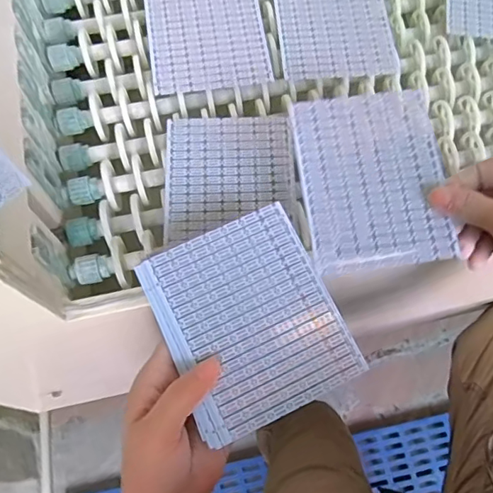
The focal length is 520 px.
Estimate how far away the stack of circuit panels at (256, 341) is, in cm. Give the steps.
Edges: (202, 235), (291, 413)
True span ~ 13.2 cm
Apparent span = sqrt((291 - 202)**2 + (413 - 235)**2) = 199 px
Depth = focal length * true span / apparent span = 520 * 13.2 / 199 = 34.5 cm
